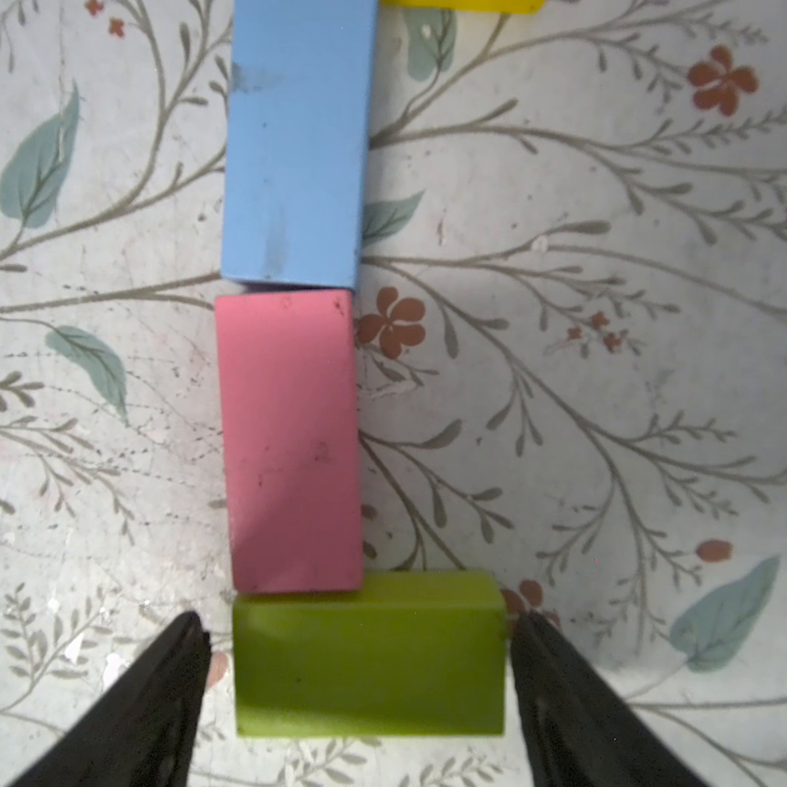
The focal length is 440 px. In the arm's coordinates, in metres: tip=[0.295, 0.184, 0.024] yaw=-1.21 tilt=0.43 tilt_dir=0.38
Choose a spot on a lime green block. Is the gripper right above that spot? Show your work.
Lime green block: pixel (368, 655)
Going straight down, the gripper lands at: (367, 632)
Gap right in the picture ≈ 0.000 m
Gap up in the picture ≈ -0.005 m
Picture right, in the arm's axes = (cos(yaw), sin(yaw)) = (cos(-1.21), sin(-1.21)) = (0.353, -0.936)
Picture up, in the arm's axes = (-sin(yaw), cos(yaw)) = (0.936, 0.353)
Move = gap right × picture right + gap up × picture up = 0.000 × (0.353, -0.936) + (-0.005) × (0.936, 0.353) = (-0.005, -0.002) m
New position = tip + move = (0.295, 0.184) + (-0.005, -0.002) = (0.290, 0.182) m
Length of the move = √((-0.005)² + (-0.002)²) = 0.005 m
Lined up (within 0.02 m)? 0.005 < 0.02, so yes
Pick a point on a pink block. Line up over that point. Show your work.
Pink block: pixel (290, 442)
Going straight down, the gripper lands at: (367, 632)
Gap right in the picture ≈ -0.016 m
Gap up in the picture ≈ 0.039 m
Picture right, in the arm's axes = (cos(yaw), sin(yaw)) = (cos(-1.21), sin(-1.21)) = (0.353, -0.936)
Picture up, in the arm's axes = (-sin(yaw), cos(yaw)) = (0.936, 0.353)
Move = gap right × picture right + gap up × picture up = -0.016 × (0.353, -0.936) + 0.039 × (0.936, 0.353) = (0.031, 0.029) m
New position = tip + move = (0.295, 0.184) + (0.031, 0.029) = (0.326, 0.213) m
Length of the move = √(0.031² + 0.029²) = 0.042 m
Lined up to begin with (within 0.02 m)? 0.042 ≥ 0.02, so no
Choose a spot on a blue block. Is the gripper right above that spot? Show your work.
Blue block: pixel (294, 145)
Going straight down, the gripper lands at: (367, 632)
Gap right in the picture ≈ -0.015 m
Gap up in the picture ≈ 0.096 m
Picture right, in the arm's axes = (cos(yaw), sin(yaw)) = (cos(-1.21), sin(-1.21)) = (0.353, -0.936)
Picture up, in the arm's axes = (-sin(yaw), cos(yaw)) = (0.936, 0.353)
Move = gap right × picture right + gap up × picture up = -0.015 × (0.353, -0.936) + 0.096 × (0.936, 0.353) = (0.085, 0.048) m
New position = tip + move = (0.295, 0.184) + (0.085, 0.048) = (0.380, 0.232) m
Length of the move = √(0.085² + 0.048²) = 0.098 m
Lined up (within 0.02 m)? 0.098 ≥ 0.02, so no
